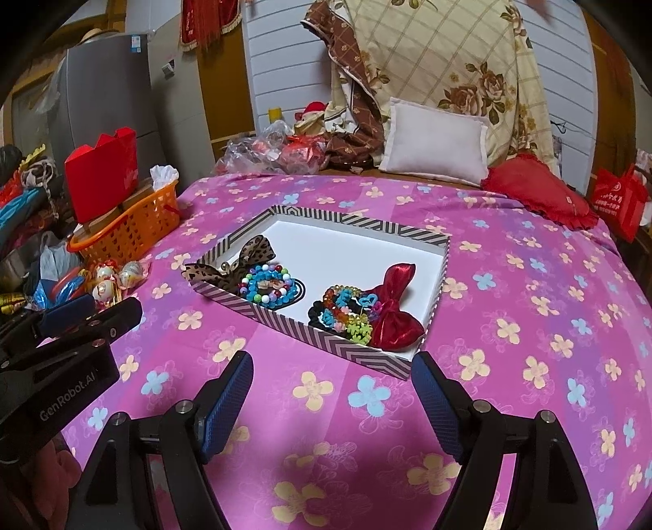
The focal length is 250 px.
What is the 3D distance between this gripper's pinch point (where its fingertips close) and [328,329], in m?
0.14

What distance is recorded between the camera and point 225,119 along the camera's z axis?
1088mm

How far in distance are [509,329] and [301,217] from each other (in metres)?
0.39

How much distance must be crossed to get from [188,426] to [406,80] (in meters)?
1.17

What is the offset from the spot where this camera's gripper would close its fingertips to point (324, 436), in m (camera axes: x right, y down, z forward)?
(-0.004, 0.089, 0.061)

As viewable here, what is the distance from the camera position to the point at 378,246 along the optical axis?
391mm

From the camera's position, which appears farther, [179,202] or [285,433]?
[179,202]

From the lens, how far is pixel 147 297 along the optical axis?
0.35 metres

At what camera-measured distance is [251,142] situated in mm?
877

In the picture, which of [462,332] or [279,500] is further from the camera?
[462,332]

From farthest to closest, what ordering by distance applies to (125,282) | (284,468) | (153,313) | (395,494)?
(125,282) → (153,313) → (284,468) → (395,494)

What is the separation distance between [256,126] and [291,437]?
4.552 feet

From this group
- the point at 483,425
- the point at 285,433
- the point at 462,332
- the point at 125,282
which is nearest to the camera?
the point at 483,425

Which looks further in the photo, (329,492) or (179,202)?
(179,202)

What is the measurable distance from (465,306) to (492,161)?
33.65 inches

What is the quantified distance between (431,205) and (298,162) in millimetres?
545

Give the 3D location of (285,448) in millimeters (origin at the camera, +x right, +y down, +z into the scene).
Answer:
(-36, 135, 183)

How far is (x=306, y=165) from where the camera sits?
783 millimetres

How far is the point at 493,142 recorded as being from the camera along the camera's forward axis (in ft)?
2.38

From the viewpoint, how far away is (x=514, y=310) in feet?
0.88

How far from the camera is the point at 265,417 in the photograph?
206 mm

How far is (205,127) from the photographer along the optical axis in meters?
1.15

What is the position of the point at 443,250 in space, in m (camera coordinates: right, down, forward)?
(0.176, -0.060, 0.351)

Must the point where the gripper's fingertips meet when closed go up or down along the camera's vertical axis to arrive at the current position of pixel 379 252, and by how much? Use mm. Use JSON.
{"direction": "up", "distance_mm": 95}

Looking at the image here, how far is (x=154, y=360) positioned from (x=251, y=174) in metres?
0.73

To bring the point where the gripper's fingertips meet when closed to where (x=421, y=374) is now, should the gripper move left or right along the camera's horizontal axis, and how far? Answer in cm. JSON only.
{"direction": "right", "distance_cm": 4.2}

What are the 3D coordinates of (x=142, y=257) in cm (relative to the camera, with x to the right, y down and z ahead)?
(-43.2, -7.6, 46.7)
